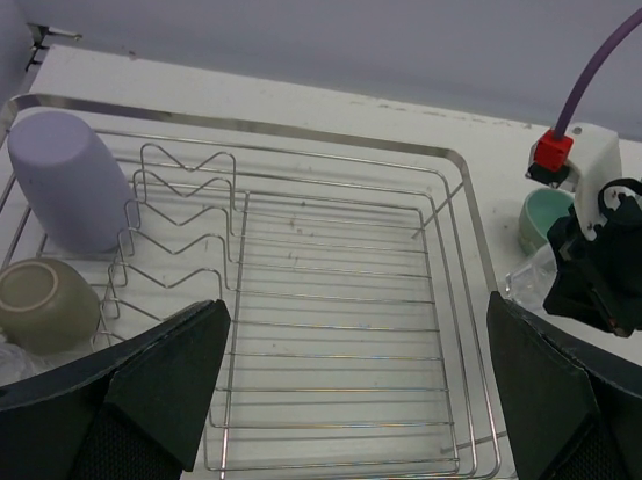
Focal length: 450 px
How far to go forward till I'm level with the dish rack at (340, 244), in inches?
Close to 10.3 inches.
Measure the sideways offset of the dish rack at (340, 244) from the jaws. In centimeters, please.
3.0 centimeters left to line up with the dish rack at (340, 244).
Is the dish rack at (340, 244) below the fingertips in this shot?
No.
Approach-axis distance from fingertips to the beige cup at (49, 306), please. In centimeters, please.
The beige cup at (49, 306): 10.4 centimeters.
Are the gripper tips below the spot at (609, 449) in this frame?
No.
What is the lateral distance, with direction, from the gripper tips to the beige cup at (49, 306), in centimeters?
Should be 22.1 centimeters left.
